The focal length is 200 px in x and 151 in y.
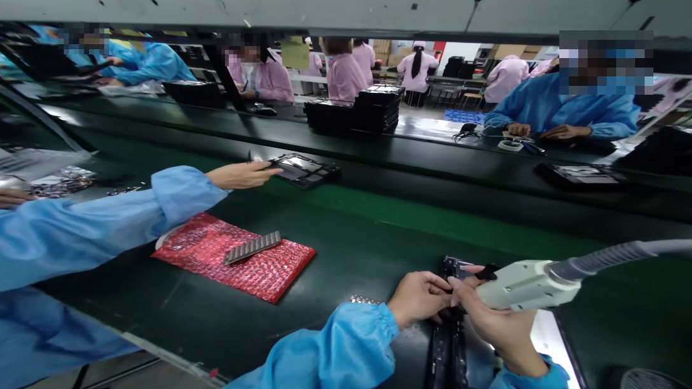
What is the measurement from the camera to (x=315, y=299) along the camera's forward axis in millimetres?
342

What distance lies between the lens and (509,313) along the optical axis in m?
0.18

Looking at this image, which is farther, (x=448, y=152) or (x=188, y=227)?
(x=448, y=152)

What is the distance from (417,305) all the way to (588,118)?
137.3 centimetres

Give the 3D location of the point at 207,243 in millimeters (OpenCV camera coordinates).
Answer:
(-276, 133, 428)

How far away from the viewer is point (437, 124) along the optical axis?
1.02 metres

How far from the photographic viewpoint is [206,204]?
1.398ft

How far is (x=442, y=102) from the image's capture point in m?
3.51

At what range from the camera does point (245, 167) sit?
458 mm

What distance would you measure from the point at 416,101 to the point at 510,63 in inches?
57.01

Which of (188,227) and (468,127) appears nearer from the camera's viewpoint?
(188,227)

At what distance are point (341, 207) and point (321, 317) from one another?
29.7cm

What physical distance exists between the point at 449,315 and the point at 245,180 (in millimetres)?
513

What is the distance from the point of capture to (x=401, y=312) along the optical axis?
0.24 meters

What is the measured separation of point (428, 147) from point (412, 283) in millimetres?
933

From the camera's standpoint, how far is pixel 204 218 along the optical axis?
43.6cm

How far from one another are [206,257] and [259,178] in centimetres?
23.7

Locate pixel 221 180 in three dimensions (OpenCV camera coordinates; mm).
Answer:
(-263, -40, 458)

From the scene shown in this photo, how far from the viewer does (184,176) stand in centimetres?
39.9

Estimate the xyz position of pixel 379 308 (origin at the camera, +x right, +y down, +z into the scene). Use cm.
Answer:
(4.6, 20.2, 25.0)
